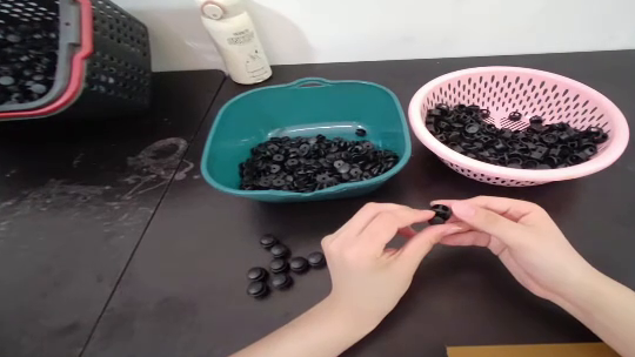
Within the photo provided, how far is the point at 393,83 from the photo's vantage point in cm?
63.4

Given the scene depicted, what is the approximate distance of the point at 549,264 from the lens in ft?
0.842

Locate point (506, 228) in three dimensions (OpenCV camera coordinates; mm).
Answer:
(135, 48, 257)

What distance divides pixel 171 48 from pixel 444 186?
0.522 m

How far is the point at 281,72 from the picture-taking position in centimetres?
63.9

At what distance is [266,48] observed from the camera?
24.22 inches

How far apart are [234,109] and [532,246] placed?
37.1 cm

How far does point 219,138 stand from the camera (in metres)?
0.435

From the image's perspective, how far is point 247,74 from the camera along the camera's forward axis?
1.965 feet

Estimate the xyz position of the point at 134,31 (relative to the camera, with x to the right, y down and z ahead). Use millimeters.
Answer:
(-258, -281, 545)

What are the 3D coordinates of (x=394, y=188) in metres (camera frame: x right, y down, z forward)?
(0.106, 0.017, 0.507)

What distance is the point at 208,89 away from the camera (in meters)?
0.636

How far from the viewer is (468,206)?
10.82 inches

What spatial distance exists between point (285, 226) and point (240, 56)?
347 mm

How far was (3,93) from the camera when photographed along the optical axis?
50.6 cm

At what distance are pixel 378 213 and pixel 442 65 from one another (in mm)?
468
